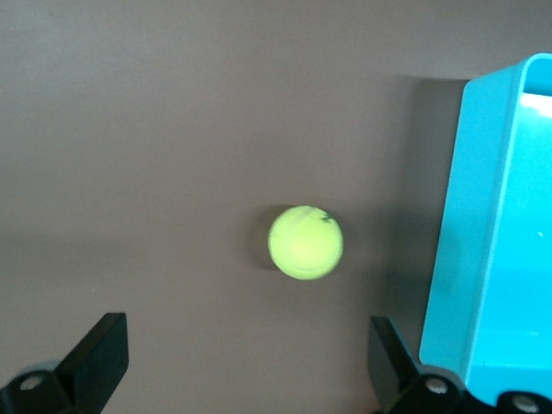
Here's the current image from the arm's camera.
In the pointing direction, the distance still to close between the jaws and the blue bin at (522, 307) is 27 centimeters.
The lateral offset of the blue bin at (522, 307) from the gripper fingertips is 28 centimeters to the right.
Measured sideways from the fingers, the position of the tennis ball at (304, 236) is 4 centimeters to the right.
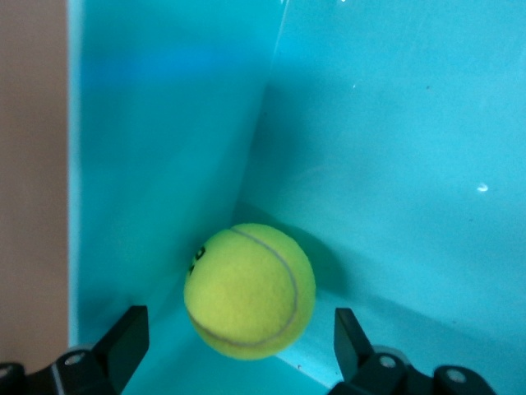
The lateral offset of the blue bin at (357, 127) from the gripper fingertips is 5 centimeters to the right.
